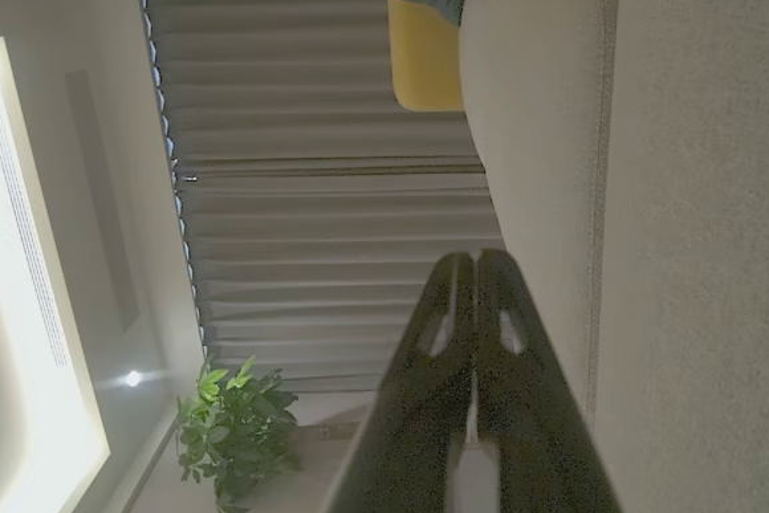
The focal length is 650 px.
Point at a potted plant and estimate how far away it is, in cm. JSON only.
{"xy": [235, 420], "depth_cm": 354.0}
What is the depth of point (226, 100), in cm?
382.9
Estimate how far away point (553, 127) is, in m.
0.723
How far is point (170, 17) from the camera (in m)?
3.674
